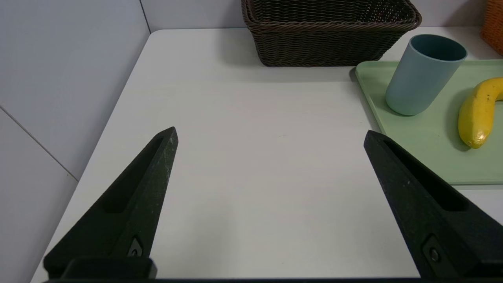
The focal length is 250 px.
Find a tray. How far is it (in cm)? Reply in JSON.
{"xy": [423, 132], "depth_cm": 38.0}
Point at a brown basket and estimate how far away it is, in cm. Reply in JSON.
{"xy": [309, 32], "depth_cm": 41.1}
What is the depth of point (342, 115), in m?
0.411
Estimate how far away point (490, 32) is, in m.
0.538
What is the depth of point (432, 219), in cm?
7.9
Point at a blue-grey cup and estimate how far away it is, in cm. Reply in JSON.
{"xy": [406, 101], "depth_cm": 38.2}
